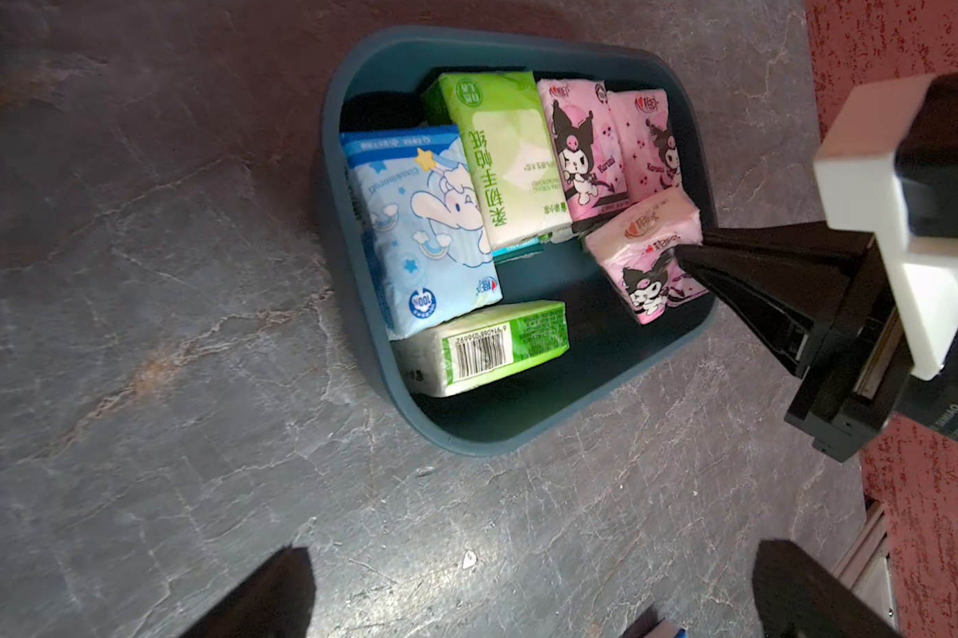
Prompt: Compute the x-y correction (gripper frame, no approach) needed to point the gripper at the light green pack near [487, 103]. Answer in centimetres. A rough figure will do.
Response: The in-plane displacement from the gripper axis to the light green pack near [487, 103] amounts to 2 cm to the left and 7 cm up.

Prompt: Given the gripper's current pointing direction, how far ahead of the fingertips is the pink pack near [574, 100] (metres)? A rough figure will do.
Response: Looks like 0.20 m.

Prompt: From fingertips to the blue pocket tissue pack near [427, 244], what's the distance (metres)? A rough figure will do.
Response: About 0.12 m straight-line.

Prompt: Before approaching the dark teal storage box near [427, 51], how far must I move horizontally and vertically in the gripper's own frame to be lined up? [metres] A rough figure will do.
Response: Go 0.04 m to the left and 0.09 m up.

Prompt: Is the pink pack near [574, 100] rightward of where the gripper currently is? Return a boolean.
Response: True

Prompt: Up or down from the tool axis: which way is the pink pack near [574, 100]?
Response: In the tool frame, the vertical direction toward the pink pack near [574, 100] is up.

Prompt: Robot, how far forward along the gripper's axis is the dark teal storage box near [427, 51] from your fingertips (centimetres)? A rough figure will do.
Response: Looks like 15 cm.

